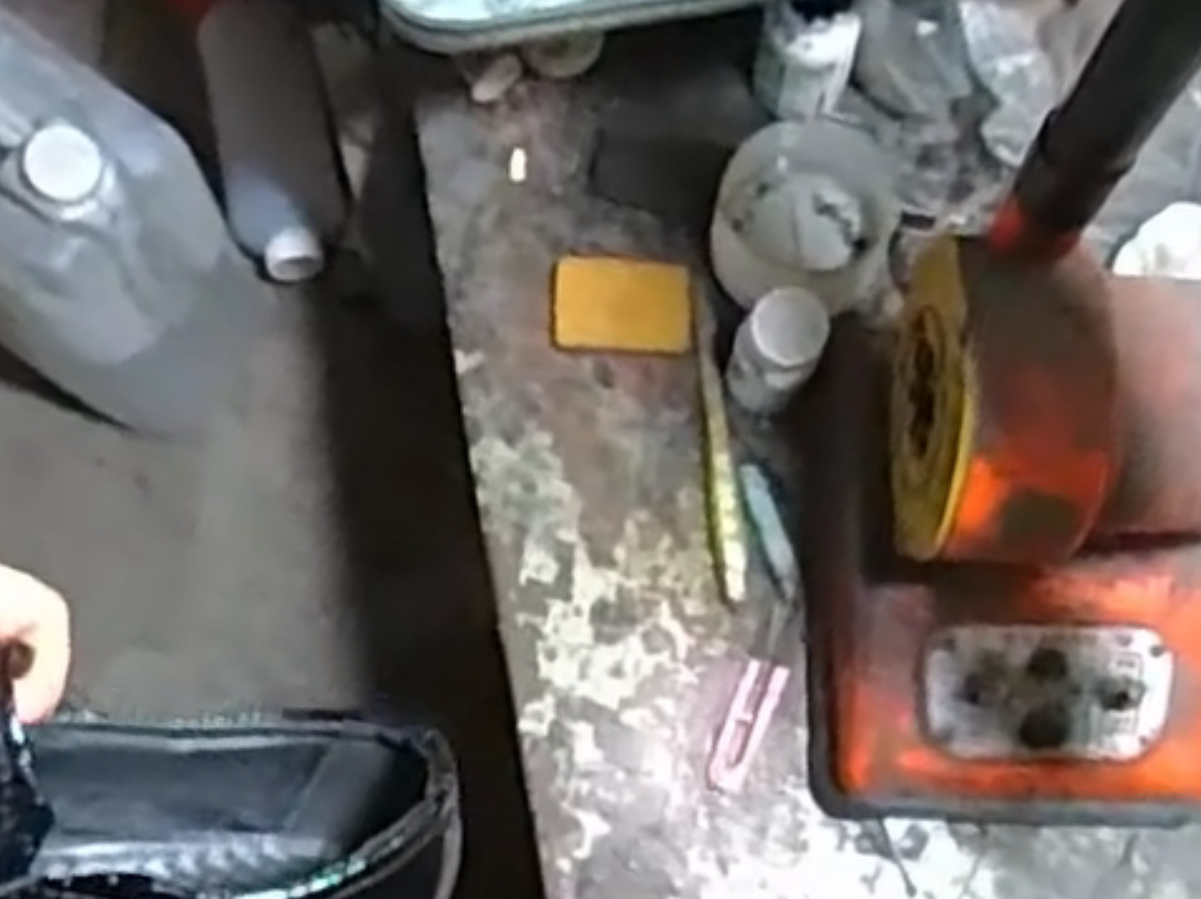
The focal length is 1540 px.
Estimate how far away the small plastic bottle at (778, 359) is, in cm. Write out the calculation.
Opposite edges: (805, 289), (745, 410)
Real span: about 6.9 cm
Span in the image = sqrt((805 - 745)^2 + (410 - 289)^2) = 135 px
Distance from the camera = focal length * real span / span in the image = 1540 * 6.9 / 135 = 78.7 cm
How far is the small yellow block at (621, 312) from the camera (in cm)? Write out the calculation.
Opposite edges: (550, 305), (692, 305)
Real span: about 7.6 cm
Span in the image = 692 - 550 = 142 px
Distance from the camera = focal length * real span / span in the image = 1540 * 7.6 / 142 = 82.4 cm
